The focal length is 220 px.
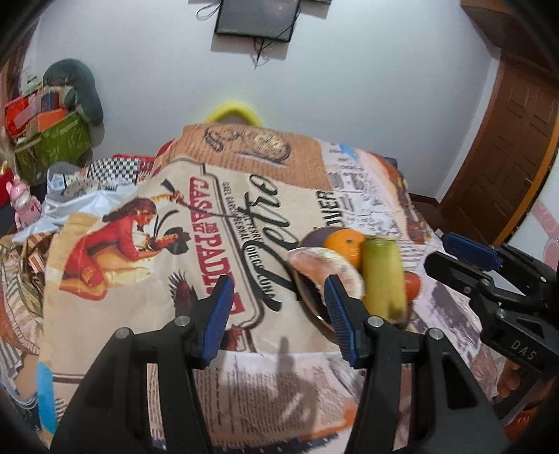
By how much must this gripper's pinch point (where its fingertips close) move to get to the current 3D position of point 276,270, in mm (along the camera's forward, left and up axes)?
(132, 4, -22)

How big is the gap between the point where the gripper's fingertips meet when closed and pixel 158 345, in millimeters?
86

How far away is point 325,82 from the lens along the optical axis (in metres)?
1.054

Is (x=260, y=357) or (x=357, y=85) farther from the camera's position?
(x=357, y=85)

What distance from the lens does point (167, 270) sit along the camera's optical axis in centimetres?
22.0

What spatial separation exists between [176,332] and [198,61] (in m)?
1.278

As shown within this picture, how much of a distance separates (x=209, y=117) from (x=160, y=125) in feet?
1.041

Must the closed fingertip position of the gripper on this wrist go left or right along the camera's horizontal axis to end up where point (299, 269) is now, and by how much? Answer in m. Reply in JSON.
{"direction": "right", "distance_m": 0.022}

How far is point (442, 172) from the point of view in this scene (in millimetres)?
1669

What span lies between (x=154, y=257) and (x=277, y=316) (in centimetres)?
15.9

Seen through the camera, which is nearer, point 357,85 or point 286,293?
point 286,293

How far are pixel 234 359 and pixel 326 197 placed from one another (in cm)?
35.5

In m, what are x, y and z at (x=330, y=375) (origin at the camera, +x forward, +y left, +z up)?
(0.184, -0.054, -0.160)

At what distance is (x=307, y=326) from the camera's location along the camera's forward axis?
0.222 metres

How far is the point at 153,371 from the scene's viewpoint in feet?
0.464

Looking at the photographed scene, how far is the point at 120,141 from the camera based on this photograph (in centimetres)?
103.4

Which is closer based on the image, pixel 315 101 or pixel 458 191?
pixel 315 101

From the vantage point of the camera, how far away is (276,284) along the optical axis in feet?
0.815

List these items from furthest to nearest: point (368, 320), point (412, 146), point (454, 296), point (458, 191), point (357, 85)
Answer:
point (458, 191), point (412, 146), point (357, 85), point (454, 296), point (368, 320)

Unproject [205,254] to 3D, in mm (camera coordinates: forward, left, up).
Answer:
(257, 93, -37)

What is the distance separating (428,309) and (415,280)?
0.086m

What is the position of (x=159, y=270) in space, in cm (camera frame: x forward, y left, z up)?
(21.5, 13.9, -5.2)

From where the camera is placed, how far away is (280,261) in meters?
0.278

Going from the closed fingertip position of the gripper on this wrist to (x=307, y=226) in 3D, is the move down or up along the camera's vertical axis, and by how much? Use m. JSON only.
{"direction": "up", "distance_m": 0.033}

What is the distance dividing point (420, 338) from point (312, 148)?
1.810ft

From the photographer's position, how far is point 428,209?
181.2 cm

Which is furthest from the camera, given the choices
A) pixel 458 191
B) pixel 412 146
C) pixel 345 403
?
pixel 458 191
